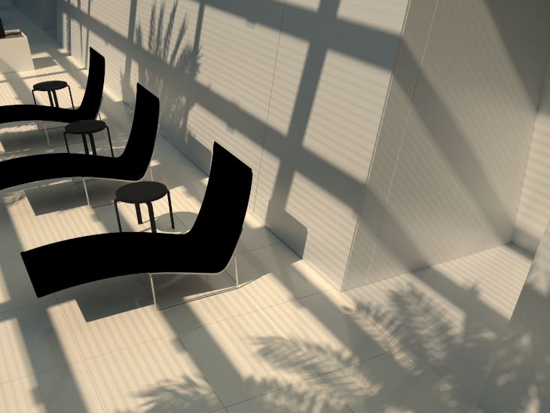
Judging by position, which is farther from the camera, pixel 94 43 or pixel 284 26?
pixel 94 43

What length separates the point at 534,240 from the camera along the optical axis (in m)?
6.79

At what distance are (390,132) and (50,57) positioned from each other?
1236 cm

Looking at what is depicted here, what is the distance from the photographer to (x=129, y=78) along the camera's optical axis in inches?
483

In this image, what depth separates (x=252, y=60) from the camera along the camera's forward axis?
794cm

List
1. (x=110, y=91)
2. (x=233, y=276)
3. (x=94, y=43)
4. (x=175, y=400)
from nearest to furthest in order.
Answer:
(x=175, y=400)
(x=233, y=276)
(x=110, y=91)
(x=94, y=43)

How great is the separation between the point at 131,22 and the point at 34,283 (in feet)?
24.0

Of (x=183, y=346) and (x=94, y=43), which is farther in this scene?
(x=94, y=43)

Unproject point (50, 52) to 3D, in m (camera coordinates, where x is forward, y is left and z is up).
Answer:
(16.81, 5.29, 3.51)

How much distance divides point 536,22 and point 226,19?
3.79m

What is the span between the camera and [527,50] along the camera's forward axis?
20.4 ft

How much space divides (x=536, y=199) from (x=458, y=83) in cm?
157

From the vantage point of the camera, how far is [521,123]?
21.4ft

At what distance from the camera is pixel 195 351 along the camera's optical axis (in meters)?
5.46

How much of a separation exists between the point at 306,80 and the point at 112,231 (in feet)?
9.03

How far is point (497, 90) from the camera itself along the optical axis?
6.24 meters

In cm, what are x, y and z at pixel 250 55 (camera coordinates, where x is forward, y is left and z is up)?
(799, 27, 165)

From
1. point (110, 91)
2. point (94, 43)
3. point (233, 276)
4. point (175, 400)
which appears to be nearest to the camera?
point (175, 400)

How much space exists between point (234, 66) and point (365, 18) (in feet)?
8.73

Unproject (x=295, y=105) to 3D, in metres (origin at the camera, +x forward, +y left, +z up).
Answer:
(7.07, -0.21, 0.99)

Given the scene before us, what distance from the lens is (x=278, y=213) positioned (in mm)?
7390

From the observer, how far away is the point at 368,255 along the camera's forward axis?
625 centimetres

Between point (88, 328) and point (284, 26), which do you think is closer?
point (88, 328)
